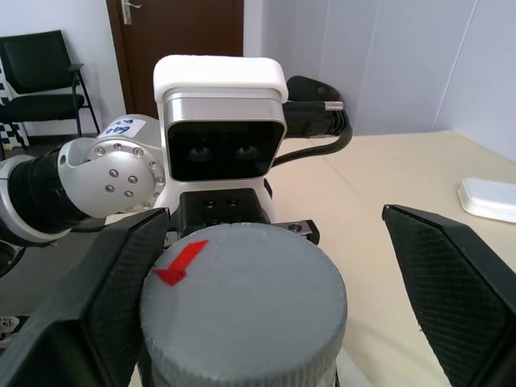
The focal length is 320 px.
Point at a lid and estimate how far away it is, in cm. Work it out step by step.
Location: (246, 310)
Edges: (140, 305), (346, 305)
Apparent size = 346 − 140 = 206 px
Real size ≈ 4.7 cm
Distance = focal length × real size ÷ apparent size = 320 × 4.7 ÷ 206 = 7.3 cm
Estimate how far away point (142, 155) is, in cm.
21.0
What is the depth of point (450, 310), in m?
0.069
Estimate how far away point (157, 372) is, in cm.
6.5
